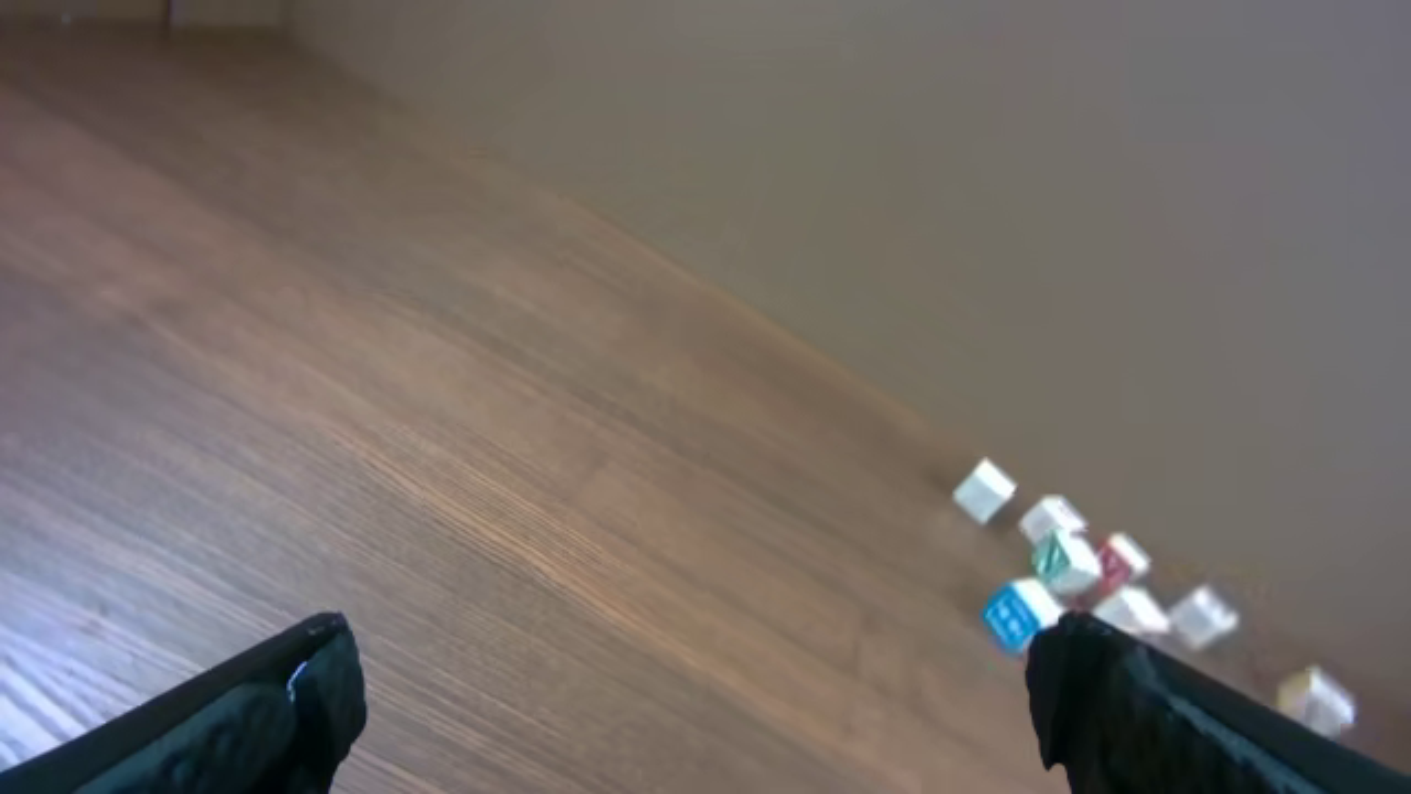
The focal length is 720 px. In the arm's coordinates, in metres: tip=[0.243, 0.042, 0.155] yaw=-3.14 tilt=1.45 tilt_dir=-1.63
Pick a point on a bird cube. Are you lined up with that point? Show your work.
Bird cube: pixel (1021, 609)
Where the gripper would land if lowered straight down: below the image
Gap right in the image ≈ 0.287 m
Gap up in the image ≈ 0.225 m
Image right, in the arm's axes = (cos(yaw), sin(yaw)) = (cos(-3.14), sin(-3.14)) = (-1.000, -0.002)
Image up, in the arm's axes = (-sin(yaw), cos(yaw)) = (0.002, -1.000)
Move = gap right * image right + gap up * image up = 0.287 * (-1.000, -0.002) + 0.225 * (0.002, -1.000) = (-0.287, -0.226) m
Target = tip + move = (0.243, 0.042) + (-0.287, -0.226) = (-0.044, -0.184) m
Distance to move = sqrt((-0.287)^2 + (-0.226)^2) = 0.365 m
Lined up (within 0.02 m)? 0.365 >= 0.02, so no
